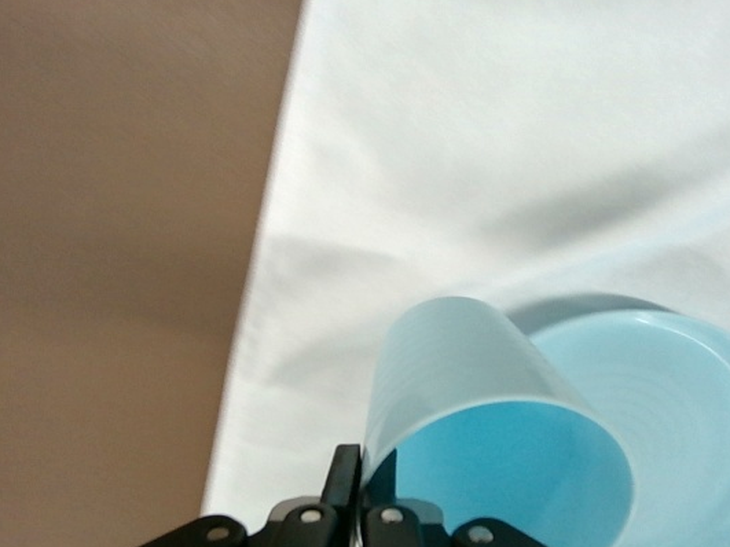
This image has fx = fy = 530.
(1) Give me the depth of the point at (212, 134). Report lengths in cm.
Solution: Depth: 24.4 centimetres.
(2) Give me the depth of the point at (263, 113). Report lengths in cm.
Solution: Depth: 24.0 centimetres.
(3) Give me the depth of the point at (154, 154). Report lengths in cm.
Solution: Depth: 24.9 centimetres.
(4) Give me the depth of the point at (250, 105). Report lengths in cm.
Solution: Depth: 24.0 centimetres.
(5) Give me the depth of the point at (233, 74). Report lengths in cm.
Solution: Depth: 23.7 centimetres.
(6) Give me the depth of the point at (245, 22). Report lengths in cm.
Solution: Depth: 23.1 centimetres.
